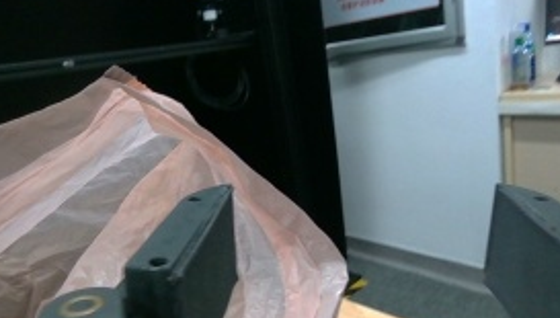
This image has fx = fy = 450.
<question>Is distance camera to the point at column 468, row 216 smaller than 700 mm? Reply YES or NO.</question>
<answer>NO.</answer>
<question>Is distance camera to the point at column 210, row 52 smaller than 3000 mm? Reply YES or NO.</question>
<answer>YES.</answer>
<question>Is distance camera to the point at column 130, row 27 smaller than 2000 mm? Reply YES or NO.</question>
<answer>YES.</answer>
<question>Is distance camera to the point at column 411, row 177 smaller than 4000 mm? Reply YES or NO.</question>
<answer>YES.</answer>
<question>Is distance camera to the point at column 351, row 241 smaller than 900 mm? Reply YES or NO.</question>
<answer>NO.</answer>
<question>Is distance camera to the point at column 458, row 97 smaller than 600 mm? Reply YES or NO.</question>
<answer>NO.</answer>
